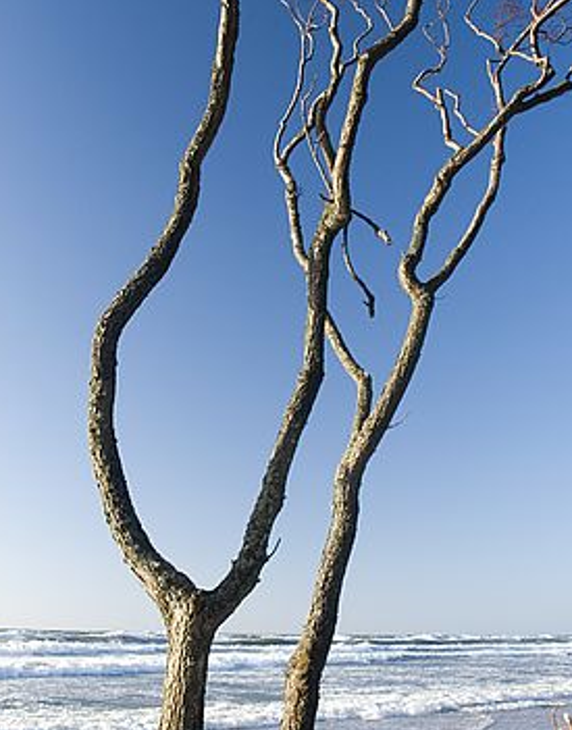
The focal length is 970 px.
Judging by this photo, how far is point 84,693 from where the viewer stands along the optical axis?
21645 millimetres

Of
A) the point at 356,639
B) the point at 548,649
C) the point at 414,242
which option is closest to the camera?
the point at 414,242

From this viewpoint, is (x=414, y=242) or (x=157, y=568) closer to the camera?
(x=157, y=568)

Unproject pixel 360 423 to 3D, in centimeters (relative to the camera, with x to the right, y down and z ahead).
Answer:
(48, 37, 624)

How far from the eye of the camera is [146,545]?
520cm

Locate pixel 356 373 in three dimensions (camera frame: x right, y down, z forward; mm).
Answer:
(464, 55, 6418)

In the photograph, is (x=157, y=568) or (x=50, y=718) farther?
(x=50, y=718)

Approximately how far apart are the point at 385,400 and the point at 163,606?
6.08 ft

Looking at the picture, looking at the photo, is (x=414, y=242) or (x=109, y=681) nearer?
(x=414, y=242)

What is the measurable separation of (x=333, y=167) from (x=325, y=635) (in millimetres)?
2903

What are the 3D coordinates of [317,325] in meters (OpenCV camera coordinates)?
(0.18, -0.23, 5.79)

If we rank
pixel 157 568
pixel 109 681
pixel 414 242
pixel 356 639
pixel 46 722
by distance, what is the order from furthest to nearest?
1. pixel 356 639
2. pixel 109 681
3. pixel 46 722
4. pixel 414 242
5. pixel 157 568

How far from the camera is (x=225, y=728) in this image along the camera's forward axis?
15.8 metres

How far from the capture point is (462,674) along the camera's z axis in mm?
30248

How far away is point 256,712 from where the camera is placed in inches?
709

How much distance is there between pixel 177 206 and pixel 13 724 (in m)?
12.8

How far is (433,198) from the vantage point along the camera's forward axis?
253 inches

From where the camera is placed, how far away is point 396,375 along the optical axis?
6.03 metres

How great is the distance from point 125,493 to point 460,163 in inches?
119

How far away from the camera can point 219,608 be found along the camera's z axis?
5.10 m

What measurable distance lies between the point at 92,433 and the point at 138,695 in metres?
17.8

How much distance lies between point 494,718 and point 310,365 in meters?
14.8

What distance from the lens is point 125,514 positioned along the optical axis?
5230 mm
